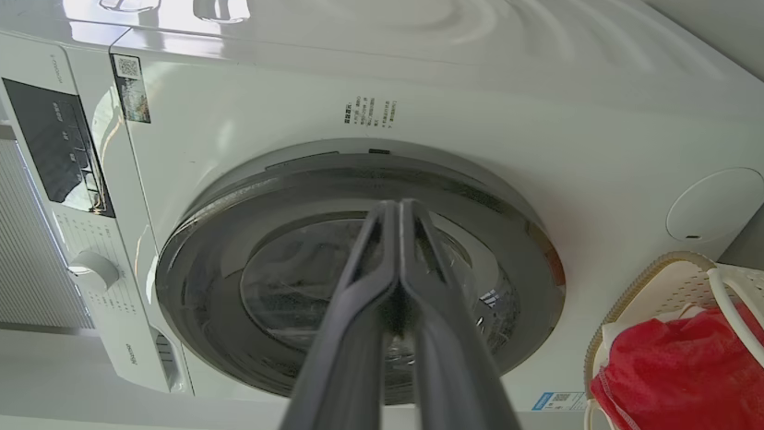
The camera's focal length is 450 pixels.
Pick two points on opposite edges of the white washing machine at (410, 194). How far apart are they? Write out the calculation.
Actual size ≈ 78.3 cm
Opposite edges: (19, 142), (733, 237)
Apparent size = √((733 - 19)² + (237 - 142)²) = 720 px
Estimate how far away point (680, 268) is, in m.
0.517
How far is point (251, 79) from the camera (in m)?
0.408
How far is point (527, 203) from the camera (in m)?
0.471
